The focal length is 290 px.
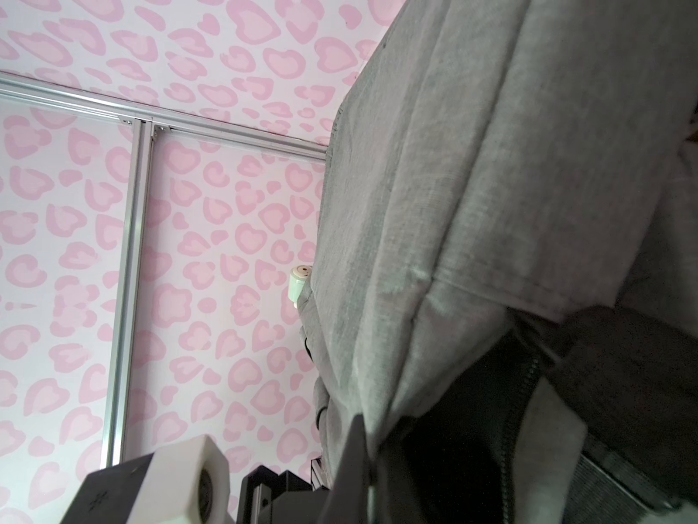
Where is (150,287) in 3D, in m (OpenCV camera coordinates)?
(-0.424, 0.051, 0.663)

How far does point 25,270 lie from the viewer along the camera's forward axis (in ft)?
1.96

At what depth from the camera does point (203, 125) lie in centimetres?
69.0

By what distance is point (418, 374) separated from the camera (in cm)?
7.8

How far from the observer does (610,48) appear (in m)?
0.06

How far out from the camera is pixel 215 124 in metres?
0.70

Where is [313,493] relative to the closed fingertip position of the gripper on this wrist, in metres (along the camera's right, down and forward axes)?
(-0.027, 0.071, 0.073)

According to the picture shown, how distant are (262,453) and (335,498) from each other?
76.0cm

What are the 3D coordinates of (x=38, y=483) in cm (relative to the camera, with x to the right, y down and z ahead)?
(-56.4, 37.7, 57.4)

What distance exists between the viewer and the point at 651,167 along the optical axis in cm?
6.5

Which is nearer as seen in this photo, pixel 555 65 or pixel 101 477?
pixel 555 65

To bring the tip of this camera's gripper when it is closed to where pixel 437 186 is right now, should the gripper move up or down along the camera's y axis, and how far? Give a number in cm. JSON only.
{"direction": "up", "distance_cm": 7.0}

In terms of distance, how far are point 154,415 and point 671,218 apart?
31.96 inches

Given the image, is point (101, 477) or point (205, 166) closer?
point (101, 477)

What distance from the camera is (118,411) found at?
0.60 meters

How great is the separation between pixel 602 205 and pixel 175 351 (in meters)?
0.77

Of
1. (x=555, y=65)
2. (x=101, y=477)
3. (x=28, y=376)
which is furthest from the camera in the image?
(x=28, y=376)

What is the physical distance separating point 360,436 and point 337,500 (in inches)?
0.76

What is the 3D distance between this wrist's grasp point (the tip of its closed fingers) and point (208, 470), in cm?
7.6

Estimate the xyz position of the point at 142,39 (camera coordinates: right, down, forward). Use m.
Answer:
(-0.335, -0.338, 0.504)

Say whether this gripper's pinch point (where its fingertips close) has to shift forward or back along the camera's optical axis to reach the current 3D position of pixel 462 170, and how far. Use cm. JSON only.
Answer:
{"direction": "back", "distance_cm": 2.2}

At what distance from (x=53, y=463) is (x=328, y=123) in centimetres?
82.7

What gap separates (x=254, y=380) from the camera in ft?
2.32

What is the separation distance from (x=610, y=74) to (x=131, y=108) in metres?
0.82

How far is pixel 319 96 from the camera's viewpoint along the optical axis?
603 mm

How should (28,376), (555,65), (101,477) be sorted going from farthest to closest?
1. (28,376)
2. (101,477)
3. (555,65)
